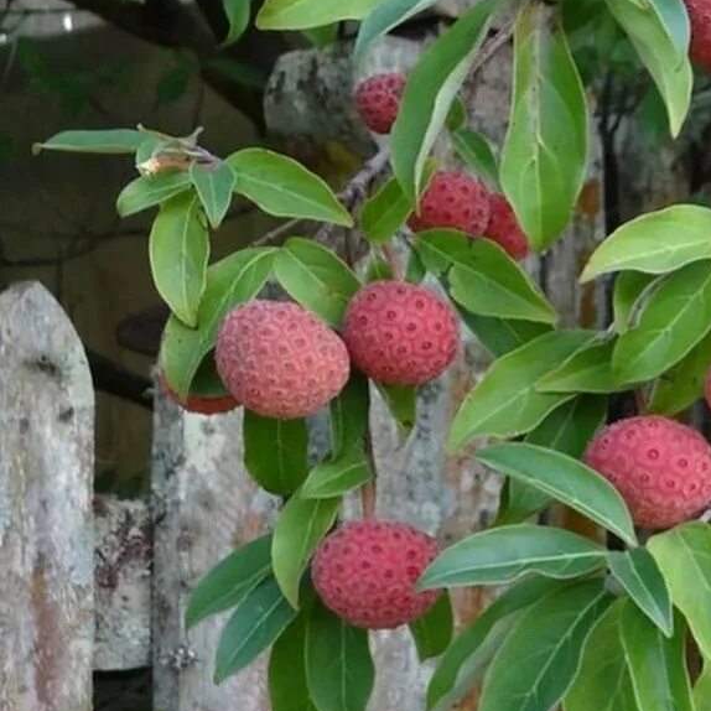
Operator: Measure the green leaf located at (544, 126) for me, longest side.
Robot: 5.5 cm
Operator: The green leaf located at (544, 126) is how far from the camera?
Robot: 58.2 cm
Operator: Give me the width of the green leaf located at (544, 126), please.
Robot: 1.7 cm
